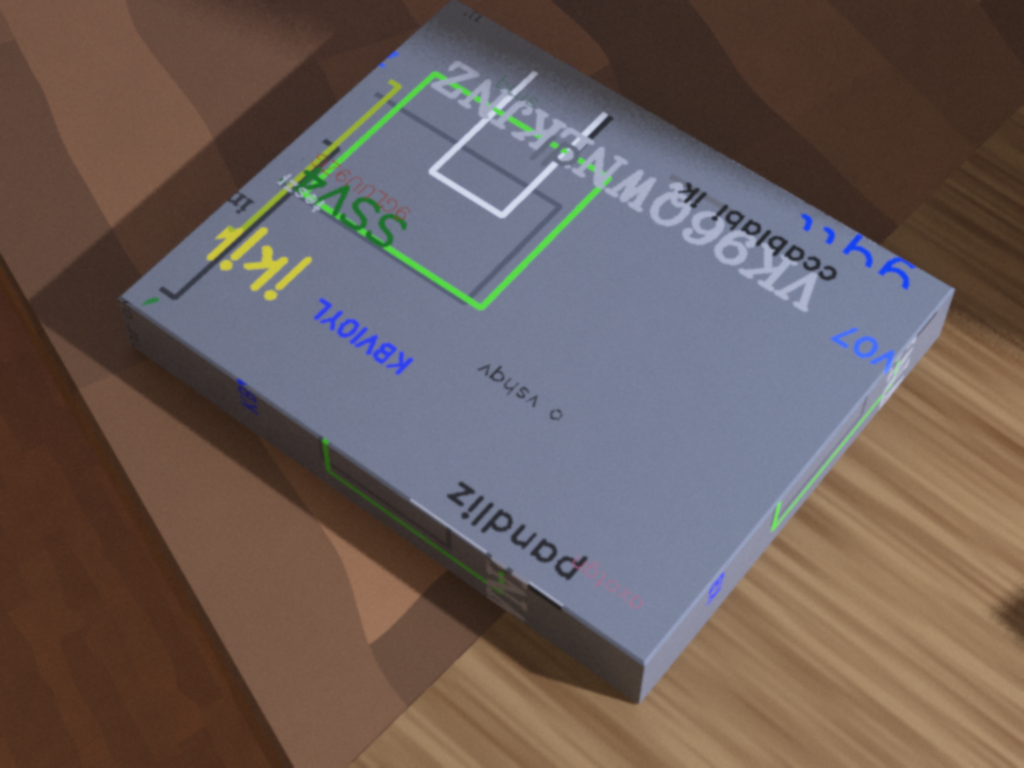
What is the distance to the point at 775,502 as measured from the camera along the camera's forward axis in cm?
51.4

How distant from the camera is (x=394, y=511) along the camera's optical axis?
52.5 centimetres

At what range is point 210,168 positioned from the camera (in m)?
0.607

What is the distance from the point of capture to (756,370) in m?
0.537

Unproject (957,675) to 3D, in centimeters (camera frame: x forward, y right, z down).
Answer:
(51.3, 11.7, 7.6)

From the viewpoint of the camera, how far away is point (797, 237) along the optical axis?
1.847 feet

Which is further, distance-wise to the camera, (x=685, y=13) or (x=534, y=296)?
(x=685, y=13)

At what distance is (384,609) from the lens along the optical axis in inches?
20.60

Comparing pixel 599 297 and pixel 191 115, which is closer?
pixel 599 297

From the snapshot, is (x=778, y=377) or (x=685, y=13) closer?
(x=778, y=377)

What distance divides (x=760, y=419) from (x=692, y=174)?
0.087 m

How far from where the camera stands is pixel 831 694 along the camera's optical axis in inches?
20.09

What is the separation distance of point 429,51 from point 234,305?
11.0cm

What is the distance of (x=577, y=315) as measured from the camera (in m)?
0.547

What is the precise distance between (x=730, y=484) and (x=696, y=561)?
0.083 ft

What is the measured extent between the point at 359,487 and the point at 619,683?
0.289 feet

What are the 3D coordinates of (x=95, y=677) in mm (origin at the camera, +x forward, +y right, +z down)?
(1384, -294, 207)
